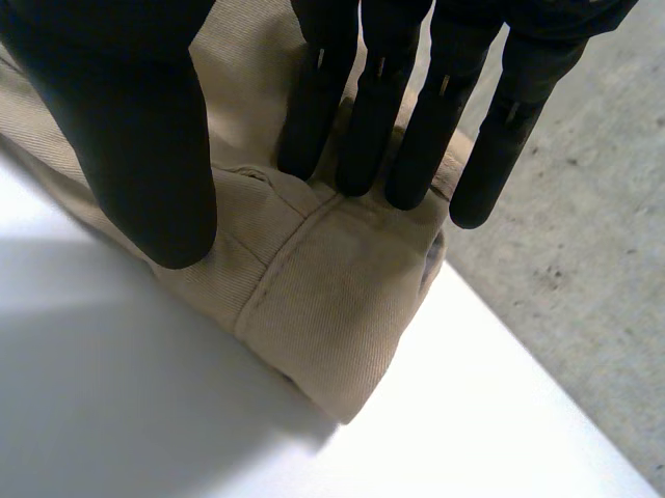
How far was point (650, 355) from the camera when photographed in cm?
38.5

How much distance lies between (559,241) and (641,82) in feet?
0.558

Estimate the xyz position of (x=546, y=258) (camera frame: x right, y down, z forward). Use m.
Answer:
(0.230, 0.014, 0.432)

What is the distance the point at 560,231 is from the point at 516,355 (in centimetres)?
14.1

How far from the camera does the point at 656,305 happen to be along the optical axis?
1.262ft

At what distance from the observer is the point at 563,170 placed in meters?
0.426

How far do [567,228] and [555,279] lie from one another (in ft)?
0.179

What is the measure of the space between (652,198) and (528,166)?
0.115 meters

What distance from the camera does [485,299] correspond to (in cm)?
46.2

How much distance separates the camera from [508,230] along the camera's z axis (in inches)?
17.81

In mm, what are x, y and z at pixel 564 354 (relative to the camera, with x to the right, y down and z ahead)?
(244, 113, 421)

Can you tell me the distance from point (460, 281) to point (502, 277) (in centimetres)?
4.7

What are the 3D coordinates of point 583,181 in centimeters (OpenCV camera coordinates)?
(26.2, -6.7, 41.7)

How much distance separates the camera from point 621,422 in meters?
0.395

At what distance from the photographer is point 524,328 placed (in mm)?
440

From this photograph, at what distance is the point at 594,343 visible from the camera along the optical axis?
40.8 cm

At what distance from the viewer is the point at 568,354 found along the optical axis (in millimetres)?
419

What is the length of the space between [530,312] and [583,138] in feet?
0.622
